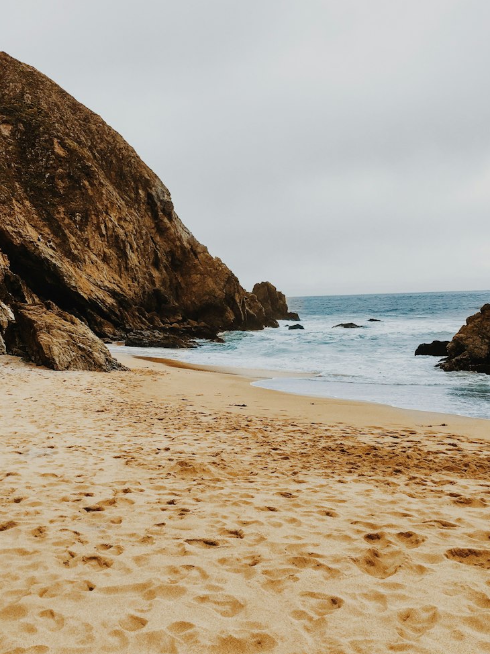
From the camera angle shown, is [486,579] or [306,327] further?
[306,327]

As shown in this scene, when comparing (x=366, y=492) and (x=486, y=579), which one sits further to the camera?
(x=366, y=492)

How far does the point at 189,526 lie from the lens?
5.03 m

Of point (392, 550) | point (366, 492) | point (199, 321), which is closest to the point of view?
point (392, 550)

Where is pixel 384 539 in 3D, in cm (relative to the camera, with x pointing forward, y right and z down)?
(475, 141, 214)

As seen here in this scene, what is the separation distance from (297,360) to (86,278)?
1798 centimetres

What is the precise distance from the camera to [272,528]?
16.4ft

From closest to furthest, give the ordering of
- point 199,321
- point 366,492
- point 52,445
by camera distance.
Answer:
point 366,492 → point 52,445 → point 199,321

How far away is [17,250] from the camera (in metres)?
29.5

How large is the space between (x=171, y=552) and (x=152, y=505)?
118 cm

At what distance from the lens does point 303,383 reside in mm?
18043

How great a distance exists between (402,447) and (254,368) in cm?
1498

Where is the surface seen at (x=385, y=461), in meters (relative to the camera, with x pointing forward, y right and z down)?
(7.74, 2.32, 2.22)

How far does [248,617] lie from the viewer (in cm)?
351

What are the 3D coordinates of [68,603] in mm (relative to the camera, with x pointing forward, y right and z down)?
(3588, -1359, 2125)

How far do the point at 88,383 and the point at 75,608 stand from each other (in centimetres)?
1209

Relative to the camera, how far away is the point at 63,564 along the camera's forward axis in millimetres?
4166

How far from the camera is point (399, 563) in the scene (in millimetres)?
4258

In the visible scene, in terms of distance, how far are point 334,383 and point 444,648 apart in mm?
15267

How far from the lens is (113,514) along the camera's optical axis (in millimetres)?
5262

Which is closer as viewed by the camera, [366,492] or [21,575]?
[21,575]

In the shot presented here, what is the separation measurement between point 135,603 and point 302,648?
1321 millimetres

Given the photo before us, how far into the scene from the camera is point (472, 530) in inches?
195
